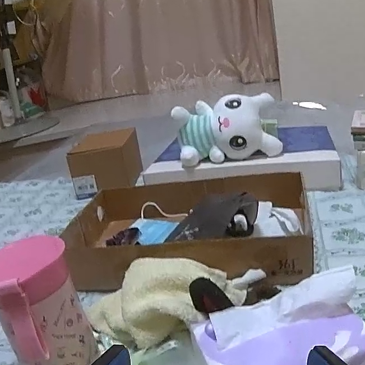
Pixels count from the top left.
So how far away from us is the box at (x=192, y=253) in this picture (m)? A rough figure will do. 0.47
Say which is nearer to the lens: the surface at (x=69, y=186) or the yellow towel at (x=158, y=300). yellow towel at (x=158, y=300)
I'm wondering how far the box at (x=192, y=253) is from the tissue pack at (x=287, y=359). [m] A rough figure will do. 0.21
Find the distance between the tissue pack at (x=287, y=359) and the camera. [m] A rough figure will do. 0.27
